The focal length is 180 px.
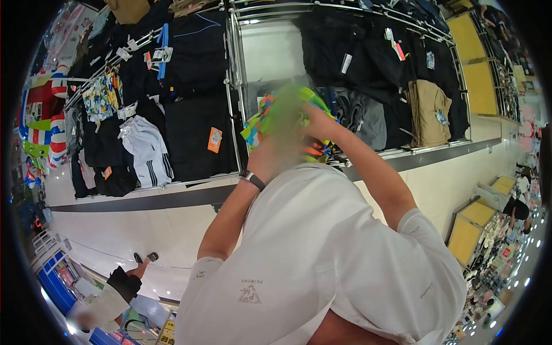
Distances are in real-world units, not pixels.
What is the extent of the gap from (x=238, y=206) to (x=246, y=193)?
36 millimetres

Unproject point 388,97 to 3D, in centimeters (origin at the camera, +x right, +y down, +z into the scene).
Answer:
(41.2, -27.4, 55.8)

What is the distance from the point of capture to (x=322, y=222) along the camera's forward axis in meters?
0.261

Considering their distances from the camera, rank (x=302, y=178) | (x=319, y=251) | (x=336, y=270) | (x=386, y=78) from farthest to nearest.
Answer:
(x=386, y=78) > (x=302, y=178) > (x=319, y=251) > (x=336, y=270)

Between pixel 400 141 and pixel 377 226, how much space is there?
2.570ft

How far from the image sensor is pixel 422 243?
18.7cm

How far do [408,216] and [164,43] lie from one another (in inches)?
34.38

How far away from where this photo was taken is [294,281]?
7.16 inches

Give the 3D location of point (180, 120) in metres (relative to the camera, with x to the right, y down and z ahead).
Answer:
(-0.427, -0.197, 0.638)

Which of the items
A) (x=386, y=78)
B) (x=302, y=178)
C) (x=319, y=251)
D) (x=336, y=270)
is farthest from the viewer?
(x=386, y=78)

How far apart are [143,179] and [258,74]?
75.2 cm

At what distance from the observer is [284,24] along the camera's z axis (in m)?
0.648

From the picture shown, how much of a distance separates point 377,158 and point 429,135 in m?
0.639

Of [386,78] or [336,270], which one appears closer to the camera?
[336,270]

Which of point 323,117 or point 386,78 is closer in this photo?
point 323,117

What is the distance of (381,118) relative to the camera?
0.676m

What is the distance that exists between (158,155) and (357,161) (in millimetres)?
764

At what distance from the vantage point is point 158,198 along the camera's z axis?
159.9cm

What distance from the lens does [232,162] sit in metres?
0.661

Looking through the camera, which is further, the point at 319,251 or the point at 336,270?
the point at 319,251

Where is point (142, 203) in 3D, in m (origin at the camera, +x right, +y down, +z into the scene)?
(-1.720, 0.442, 1.637)

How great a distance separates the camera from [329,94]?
22.76 inches

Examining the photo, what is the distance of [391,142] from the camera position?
813 mm
